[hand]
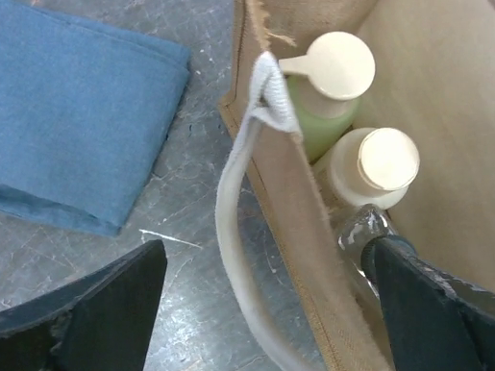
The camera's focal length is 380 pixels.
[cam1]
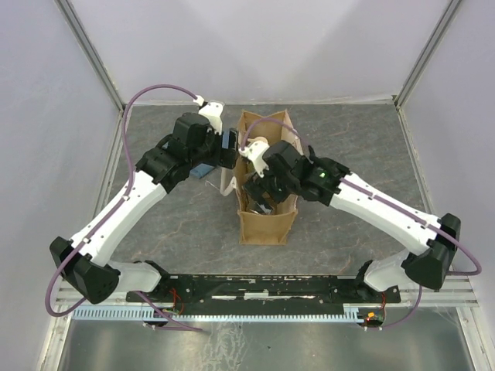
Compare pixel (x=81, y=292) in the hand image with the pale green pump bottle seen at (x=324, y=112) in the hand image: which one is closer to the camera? Pixel (x=81, y=292) in the hand image.
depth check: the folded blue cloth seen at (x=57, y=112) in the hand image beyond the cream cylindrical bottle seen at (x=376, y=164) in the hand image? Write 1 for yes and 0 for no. 1
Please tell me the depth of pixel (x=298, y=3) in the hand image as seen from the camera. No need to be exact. Around 24 centimetres.
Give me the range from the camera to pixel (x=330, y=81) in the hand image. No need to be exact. Around 24 centimetres.
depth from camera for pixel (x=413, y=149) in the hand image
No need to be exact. Around 27 centimetres.
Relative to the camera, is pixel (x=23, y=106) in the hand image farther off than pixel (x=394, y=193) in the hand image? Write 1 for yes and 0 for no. 1
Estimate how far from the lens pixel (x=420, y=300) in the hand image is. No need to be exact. Around 10 centimetres.
